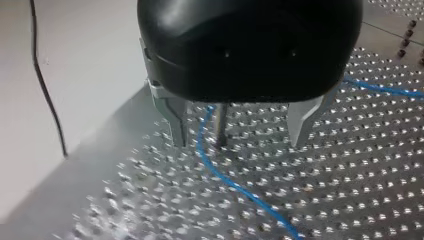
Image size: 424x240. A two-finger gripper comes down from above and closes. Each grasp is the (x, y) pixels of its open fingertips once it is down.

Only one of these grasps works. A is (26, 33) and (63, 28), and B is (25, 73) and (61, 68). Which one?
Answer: B

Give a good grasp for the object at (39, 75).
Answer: [[29, 68], [54, 63]]

